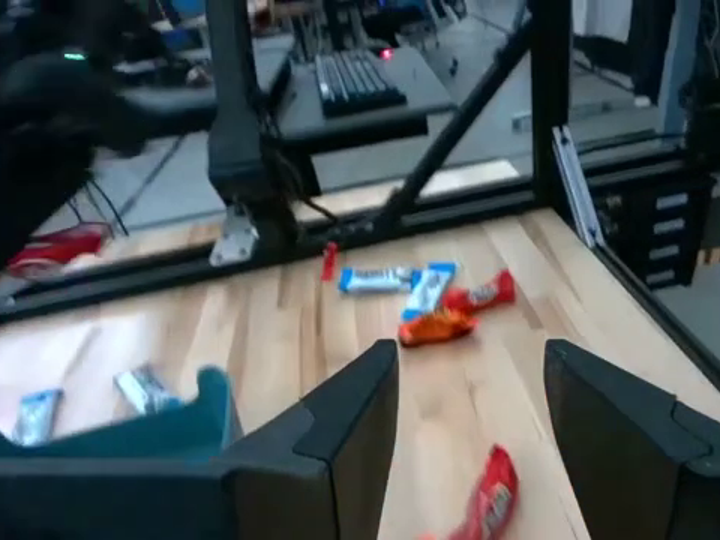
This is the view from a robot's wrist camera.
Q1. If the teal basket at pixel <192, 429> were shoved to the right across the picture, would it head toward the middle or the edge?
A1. The middle

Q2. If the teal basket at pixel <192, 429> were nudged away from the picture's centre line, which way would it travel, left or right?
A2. Left

